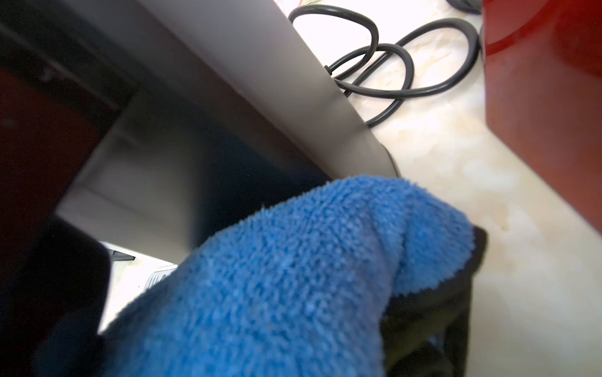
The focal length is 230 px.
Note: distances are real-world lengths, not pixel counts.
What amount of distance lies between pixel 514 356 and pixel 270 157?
0.426ft

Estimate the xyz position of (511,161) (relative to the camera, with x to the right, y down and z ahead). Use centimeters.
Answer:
(11.7, -1.4, 13.2)

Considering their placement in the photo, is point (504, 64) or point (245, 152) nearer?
point (245, 152)

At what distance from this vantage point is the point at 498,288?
0.116m

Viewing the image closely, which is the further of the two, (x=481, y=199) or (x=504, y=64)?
(x=481, y=199)

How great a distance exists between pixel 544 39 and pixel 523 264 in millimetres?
90

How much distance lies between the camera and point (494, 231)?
0.411ft

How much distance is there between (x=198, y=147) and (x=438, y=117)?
174 mm

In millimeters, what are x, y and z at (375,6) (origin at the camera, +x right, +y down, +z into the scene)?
(94, -215, 284)

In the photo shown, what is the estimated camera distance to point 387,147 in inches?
7.34

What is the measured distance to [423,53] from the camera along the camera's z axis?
0.205m

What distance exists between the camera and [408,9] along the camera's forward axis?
9.52 inches

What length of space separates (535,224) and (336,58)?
25.4cm

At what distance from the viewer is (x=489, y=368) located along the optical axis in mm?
108

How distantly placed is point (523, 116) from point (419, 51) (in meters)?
0.133

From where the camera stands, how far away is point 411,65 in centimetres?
19.6

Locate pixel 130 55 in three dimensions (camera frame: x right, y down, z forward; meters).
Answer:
(-0.033, -0.024, 0.042)

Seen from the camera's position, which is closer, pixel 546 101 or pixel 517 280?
pixel 546 101

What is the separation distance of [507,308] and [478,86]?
130 millimetres

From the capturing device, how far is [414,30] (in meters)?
0.210

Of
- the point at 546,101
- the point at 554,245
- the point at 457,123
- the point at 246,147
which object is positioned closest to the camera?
the point at 246,147

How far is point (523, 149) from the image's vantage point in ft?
0.398

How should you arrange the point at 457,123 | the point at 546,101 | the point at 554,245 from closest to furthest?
the point at 546,101
the point at 554,245
the point at 457,123
